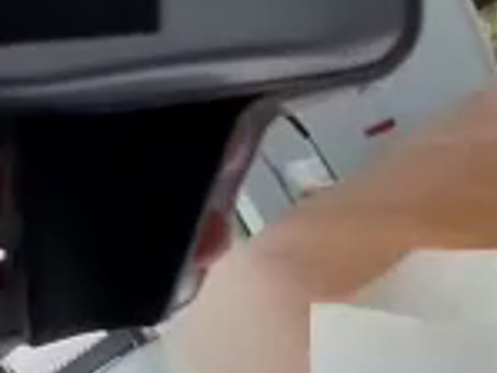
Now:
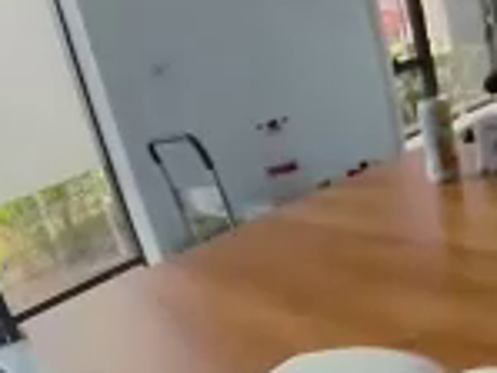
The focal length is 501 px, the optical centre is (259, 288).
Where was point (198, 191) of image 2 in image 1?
[299, 165]
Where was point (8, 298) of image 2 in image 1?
hidden
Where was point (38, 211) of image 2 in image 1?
hidden
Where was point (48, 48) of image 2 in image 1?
hidden
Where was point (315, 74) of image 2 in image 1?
hidden
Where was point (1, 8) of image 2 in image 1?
hidden
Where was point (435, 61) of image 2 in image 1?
out of view
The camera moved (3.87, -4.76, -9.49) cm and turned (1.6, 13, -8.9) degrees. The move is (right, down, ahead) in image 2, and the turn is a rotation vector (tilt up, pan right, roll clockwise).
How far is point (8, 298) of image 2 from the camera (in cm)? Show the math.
Match in image 1: hidden, so can't triangulate
Depth by eye ≈ 282.6 cm
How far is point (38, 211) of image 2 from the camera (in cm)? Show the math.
Match in image 1: hidden, so can't triangulate
Depth by eye ≈ 284.2 cm
